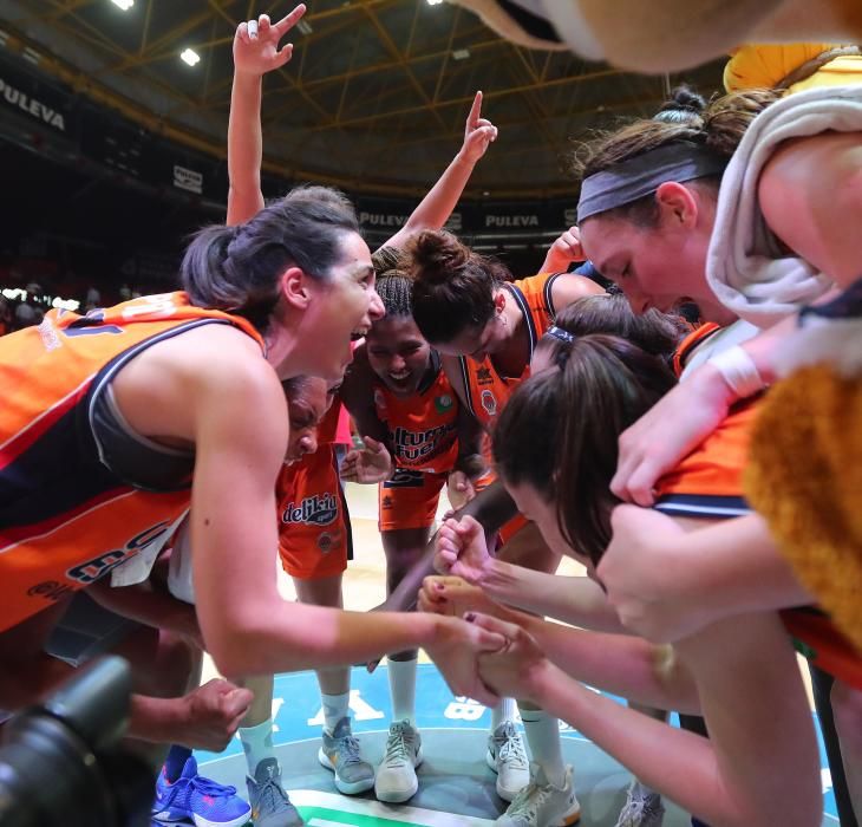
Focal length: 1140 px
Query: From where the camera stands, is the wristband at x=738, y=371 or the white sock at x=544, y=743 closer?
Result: The wristband is the nearer one.
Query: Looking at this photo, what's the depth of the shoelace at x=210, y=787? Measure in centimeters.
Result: 214.2 centimeters or so.
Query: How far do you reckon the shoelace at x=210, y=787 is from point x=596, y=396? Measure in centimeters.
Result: Just about 119.6 centimeters.
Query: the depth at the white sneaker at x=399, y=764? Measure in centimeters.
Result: 220.5 centimeters, roughly.
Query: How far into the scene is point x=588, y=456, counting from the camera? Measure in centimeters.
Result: Close to 141.1 centimeters.
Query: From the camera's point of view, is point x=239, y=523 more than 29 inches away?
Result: Yes
